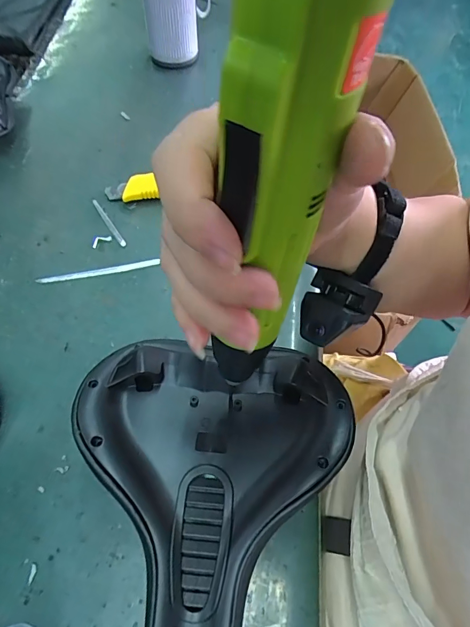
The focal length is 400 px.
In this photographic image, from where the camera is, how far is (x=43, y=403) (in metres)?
0.338

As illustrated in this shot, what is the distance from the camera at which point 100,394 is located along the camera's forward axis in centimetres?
28.2

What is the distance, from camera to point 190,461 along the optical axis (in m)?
0.270

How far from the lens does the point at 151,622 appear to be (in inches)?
9.13

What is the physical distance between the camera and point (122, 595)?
272mm

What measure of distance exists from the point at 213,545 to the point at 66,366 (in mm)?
199

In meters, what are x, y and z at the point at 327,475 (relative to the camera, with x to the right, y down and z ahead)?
(0.058, 0.102, 0.252)

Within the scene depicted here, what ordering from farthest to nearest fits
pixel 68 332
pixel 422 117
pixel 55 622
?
pixel 422 117 > pixel 68 332 > pixel 55 622

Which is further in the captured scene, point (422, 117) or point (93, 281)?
point (422, 117)

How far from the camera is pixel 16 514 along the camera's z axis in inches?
11.71

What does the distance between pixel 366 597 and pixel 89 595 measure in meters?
0.182

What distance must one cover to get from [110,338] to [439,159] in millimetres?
750

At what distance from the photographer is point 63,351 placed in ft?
1.191

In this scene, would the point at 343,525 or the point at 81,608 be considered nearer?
the point at 81,608

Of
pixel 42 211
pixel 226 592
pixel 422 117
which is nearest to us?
pixel 226 592

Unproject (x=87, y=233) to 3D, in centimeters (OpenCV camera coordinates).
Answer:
(-16.0, -8.7, 43.2)

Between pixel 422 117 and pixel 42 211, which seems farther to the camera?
pixel 422 117

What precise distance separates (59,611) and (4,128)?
50.2cm

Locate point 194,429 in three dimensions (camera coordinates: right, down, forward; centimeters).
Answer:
(-2.9, 8.3, 28.4)

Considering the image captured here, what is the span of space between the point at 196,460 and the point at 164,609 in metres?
0.084

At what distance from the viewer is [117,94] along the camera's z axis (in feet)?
1.818

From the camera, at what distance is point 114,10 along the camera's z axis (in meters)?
0.690

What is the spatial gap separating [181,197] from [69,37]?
69.4 cm
